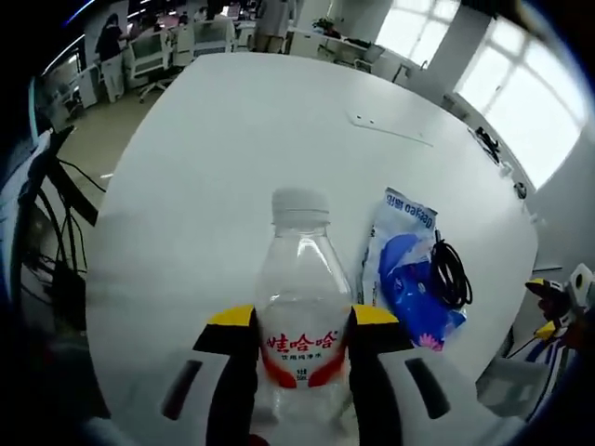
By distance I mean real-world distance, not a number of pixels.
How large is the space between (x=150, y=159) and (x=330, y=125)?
0.328 metres

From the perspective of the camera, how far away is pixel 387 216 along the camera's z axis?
0.807 ft

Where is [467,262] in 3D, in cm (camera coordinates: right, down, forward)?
(30.5, 7.7, 26.7)

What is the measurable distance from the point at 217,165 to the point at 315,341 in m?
0.242

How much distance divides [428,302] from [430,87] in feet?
6.007

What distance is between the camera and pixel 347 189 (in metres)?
0.273

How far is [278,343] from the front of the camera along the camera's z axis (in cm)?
8.3

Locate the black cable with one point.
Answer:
(452, 274)

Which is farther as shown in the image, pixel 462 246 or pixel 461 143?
pixel 461 143

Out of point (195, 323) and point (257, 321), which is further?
point (195, 323)

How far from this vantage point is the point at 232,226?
206 millimetres

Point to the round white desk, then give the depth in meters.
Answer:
(232, 167), 0.247 meters

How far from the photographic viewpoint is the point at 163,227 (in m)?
0.183

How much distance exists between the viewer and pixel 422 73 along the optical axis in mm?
1092

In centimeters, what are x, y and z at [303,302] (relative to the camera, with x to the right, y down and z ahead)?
(0.0, 3.6, 8.2)

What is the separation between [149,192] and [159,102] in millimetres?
289

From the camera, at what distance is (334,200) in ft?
0.842

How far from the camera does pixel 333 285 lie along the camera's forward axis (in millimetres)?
88

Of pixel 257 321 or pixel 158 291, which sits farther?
pixel 158 291
